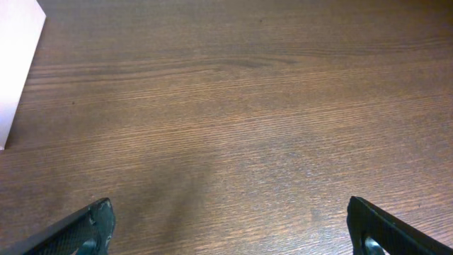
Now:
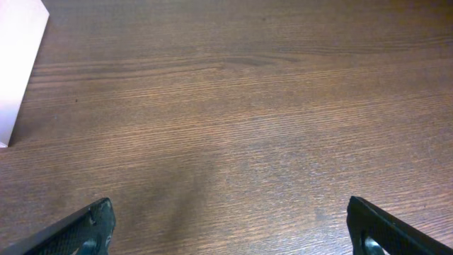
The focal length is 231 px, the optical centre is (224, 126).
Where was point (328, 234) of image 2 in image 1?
[324, 234]
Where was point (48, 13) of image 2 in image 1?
[45, 15]
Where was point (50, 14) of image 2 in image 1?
[47, 16]
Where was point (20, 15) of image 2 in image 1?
[16, 18]
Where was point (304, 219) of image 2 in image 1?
[300, 219]
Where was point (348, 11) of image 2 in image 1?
[344, 13]
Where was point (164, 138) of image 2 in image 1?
[161, 140]
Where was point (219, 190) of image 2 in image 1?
[216, 192]
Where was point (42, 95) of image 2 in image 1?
[39, 97]
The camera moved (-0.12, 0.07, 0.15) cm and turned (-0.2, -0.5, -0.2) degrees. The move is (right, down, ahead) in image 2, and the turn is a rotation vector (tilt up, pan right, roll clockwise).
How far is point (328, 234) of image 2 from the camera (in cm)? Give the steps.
In image 1: (324, 234)
Lens distortion: small
Without the rotation = (324, 234) rotated by (0.2, 0.5, 0.2) degrees = (326, 234)
Disparity in x = 326 - 328 = -2 px, too small to triangulate
Depth: about 19.2 cm
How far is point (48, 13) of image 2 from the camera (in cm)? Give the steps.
In image 1: (45, 15)
Lens distortion: small
Without the rotation = (45, 15) rotated by (0.2, 0.5, 0.2) degrees = (48, 14)
Disparity in y = 14 - 13 = 1 px, too small to triangulate
Depth: about 28.5 cm
